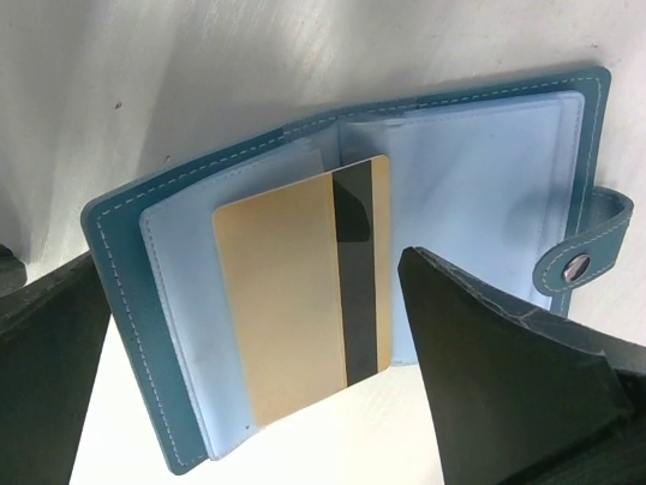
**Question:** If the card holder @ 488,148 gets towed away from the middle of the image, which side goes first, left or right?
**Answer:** Right

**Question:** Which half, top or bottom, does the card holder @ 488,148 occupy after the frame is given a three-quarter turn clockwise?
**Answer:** Top

